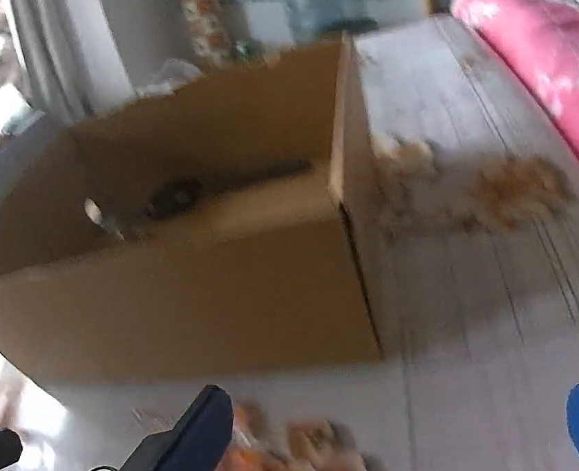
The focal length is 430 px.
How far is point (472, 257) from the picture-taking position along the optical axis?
0.25 m

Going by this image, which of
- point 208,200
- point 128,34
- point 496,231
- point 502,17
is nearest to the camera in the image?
point 496,231

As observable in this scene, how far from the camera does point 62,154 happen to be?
380mm

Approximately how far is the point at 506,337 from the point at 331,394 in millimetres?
99

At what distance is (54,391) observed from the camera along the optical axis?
29.0 centimetres

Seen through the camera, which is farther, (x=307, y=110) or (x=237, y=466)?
(x=307, y=110)

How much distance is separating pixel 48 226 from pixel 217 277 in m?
0.27

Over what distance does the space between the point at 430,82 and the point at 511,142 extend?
176mm

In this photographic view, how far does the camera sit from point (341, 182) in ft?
0.52

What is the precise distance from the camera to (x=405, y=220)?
0.30 metres

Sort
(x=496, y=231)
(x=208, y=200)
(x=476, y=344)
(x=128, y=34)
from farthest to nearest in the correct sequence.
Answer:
1. (x=128, y=34)
2. (x=208, y=200)
3. (x=496, y=231)
4. (x=476, y=344)

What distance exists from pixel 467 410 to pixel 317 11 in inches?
75.85

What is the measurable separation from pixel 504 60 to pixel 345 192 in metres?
0.47

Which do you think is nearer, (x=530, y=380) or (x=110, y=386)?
(x=530, y=380)

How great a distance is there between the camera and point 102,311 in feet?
0.68

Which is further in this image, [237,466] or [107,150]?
[107,150]

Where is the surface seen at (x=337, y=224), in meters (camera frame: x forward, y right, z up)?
(0.153, 0.017, 0.004)

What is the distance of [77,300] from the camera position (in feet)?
0.66

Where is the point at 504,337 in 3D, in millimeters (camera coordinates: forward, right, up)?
(198, 111, -54)

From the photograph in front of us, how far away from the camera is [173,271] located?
17.7 cm

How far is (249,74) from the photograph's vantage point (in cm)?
33.8

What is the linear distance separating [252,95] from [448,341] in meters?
0.25

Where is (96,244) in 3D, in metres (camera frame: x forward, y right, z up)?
(0.412, -0.204, -0.005)
